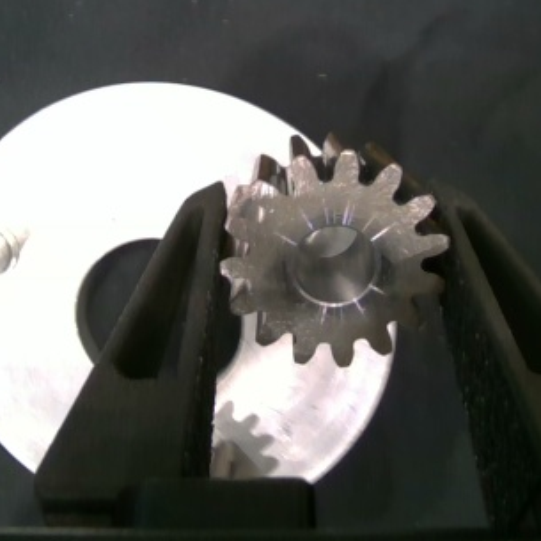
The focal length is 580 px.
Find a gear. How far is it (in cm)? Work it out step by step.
Position in the image: (323, 272)
Opposite edges: (228, 217), (427, 294)
Apparent span = sqrt((427 - 228)^2 + (294 - 217)^2) = 213 px
Actual span ≈ 3.8 cm
Depth = focal length * actual span / apparent span = 580 * 3.8 / 213 = 10.3 cm
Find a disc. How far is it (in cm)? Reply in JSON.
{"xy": [82, 181], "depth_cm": 16.3}
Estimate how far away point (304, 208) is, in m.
0.100
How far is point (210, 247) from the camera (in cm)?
9.9
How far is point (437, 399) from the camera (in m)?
0.176
